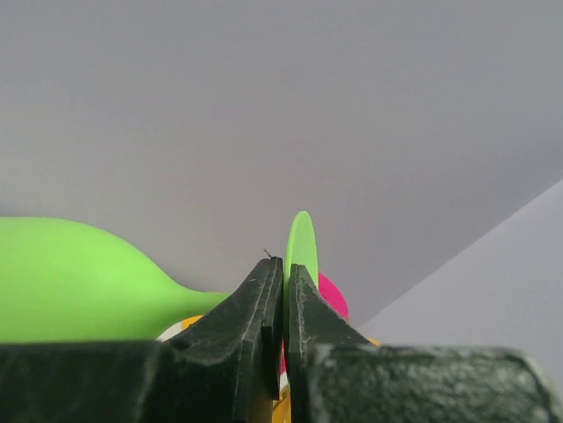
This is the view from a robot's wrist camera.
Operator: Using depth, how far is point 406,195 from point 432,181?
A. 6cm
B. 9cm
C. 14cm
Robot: A
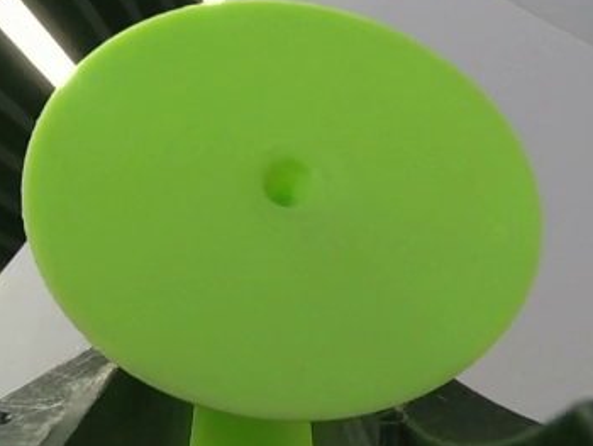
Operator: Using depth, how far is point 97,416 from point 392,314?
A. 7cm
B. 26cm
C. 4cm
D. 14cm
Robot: C
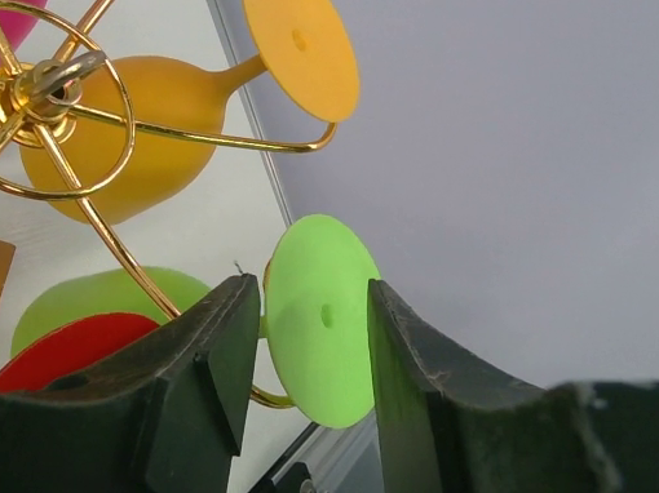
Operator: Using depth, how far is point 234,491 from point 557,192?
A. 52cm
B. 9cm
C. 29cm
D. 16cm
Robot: A
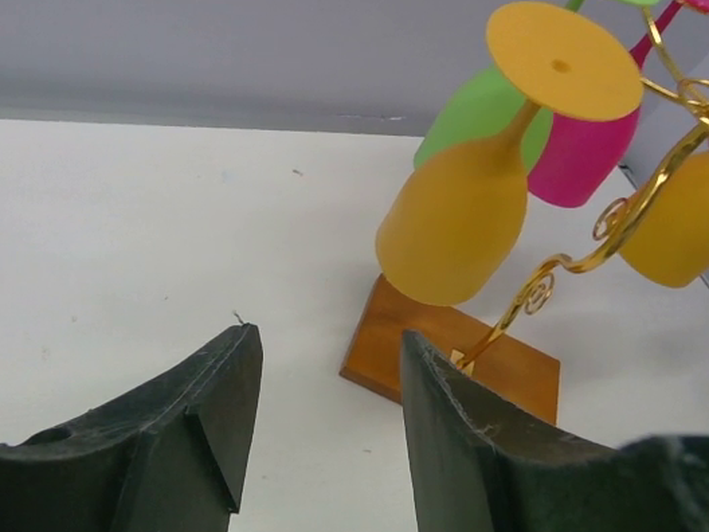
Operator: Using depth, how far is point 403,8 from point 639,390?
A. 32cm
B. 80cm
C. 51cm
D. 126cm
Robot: C
